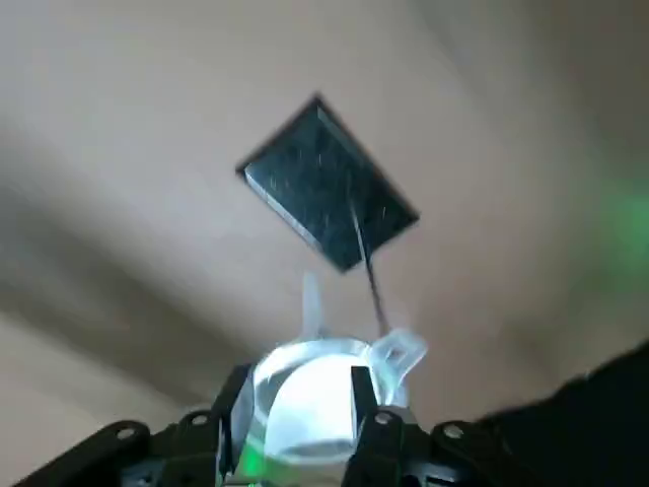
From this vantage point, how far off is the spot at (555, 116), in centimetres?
It's roughly 46.8 centimetres from the lens.
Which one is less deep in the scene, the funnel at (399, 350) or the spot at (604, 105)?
Should be the funnel at (399, 350).
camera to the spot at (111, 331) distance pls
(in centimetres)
It's 59.7 centimetres away.
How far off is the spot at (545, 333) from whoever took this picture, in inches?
Roughly 25.8 inches.
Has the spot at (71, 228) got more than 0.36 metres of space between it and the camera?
Yes
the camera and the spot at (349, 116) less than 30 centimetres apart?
No
